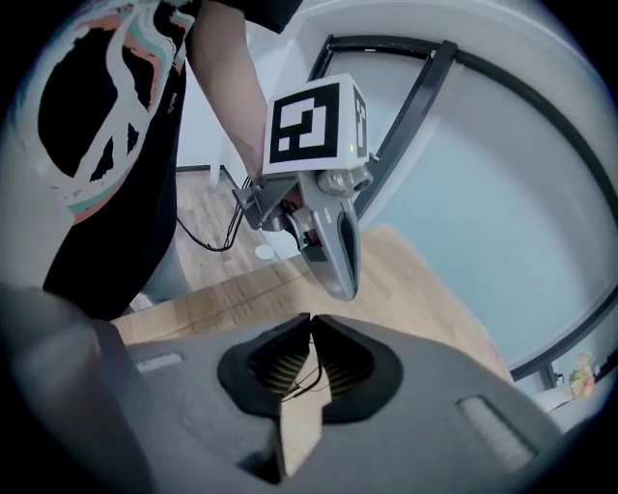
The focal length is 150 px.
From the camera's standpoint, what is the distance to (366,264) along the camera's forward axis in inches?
12.28

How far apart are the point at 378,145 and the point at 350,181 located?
36.50 inches

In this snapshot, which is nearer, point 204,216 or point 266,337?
point 266,337

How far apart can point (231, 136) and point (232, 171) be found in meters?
1.81

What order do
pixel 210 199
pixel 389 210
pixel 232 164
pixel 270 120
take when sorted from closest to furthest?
pixel 270 120, pixel 389 210, pixel 210 199, pixel 232 164

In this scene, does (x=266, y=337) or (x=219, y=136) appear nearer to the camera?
(x=266, y=337)

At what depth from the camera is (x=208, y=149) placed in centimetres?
131.5

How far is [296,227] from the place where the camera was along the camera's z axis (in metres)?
0.13

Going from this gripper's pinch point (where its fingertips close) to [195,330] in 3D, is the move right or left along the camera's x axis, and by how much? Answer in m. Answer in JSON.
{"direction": "left", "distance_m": 0.113}

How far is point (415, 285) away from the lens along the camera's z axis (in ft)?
1.09

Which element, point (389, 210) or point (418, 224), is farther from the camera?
point (389, 210)

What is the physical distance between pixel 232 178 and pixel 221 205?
0.52 m

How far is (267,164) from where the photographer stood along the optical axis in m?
0.10

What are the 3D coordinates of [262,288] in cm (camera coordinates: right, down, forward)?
(-6.4, 5.9, 17.8)

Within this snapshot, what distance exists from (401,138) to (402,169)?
185mm

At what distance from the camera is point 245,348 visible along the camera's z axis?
5.2 cm

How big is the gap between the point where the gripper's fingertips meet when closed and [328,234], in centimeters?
6.5

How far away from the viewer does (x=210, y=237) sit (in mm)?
998

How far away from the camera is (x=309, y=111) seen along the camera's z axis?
0.08 meters

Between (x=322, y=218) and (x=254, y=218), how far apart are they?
3.55 inches

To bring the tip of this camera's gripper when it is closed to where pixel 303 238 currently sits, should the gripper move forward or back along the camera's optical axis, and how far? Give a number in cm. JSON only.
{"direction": "forward", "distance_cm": 2.7}

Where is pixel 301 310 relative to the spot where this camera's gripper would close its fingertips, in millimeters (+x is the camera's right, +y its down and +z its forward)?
(-6, 35, 73)

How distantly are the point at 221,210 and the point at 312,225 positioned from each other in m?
1.42

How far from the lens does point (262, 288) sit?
0.582 feet

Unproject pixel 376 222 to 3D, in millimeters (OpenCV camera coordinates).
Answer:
(432, -135, 932)

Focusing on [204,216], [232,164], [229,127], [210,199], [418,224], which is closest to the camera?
[229,127]

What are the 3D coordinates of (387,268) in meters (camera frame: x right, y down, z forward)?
(0.187, 0.065, 0.335)
